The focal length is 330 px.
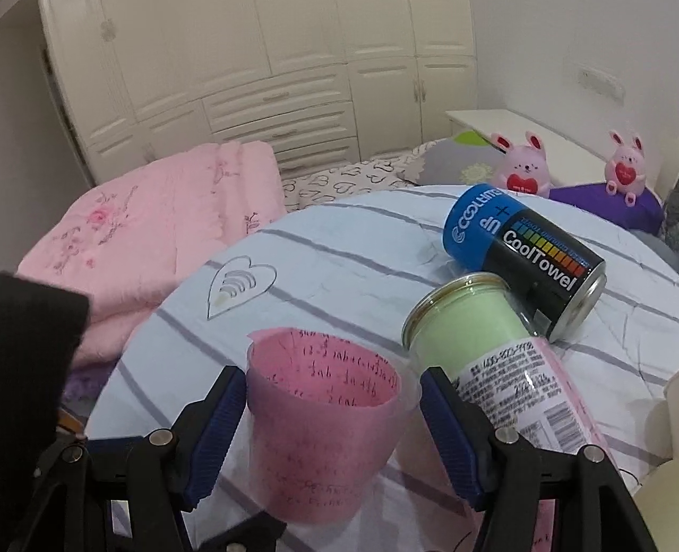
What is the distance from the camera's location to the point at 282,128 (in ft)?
5.358

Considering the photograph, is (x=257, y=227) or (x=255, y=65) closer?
(x=257, y=227)

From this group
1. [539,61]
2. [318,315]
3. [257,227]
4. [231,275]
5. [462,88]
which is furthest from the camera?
[462,88]

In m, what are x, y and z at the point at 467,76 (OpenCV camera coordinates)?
(0.761, -1.186, 1.569)

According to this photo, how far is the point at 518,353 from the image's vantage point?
0.113 metres

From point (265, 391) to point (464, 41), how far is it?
6.754 feet

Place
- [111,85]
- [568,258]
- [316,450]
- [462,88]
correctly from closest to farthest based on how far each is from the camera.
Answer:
1. [316,450]
2. [568,258]
3. [111,85]
4. [462,88]

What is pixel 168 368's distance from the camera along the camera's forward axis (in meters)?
0.207

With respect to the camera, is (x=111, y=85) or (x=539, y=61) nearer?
(x=539, y=61)

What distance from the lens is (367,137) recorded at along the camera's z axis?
5.747 ft

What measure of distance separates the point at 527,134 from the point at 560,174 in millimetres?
556

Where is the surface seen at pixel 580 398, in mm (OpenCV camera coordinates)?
(99, 48, 100)

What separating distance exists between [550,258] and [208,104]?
1779 mm

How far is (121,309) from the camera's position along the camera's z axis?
1.959 feet

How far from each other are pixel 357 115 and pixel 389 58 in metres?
0.390

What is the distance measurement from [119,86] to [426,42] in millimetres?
1678

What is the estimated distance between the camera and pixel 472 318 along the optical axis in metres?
0.133

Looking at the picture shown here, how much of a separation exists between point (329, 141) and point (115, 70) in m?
1.306

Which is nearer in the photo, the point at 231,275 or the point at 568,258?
the point at 568,258

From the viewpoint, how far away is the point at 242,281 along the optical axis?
0.869ft

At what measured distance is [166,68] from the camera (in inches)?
50.35

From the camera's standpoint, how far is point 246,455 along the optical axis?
156 millimetres

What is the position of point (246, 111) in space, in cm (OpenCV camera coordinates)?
(-48.5, -88.0, 153.7)
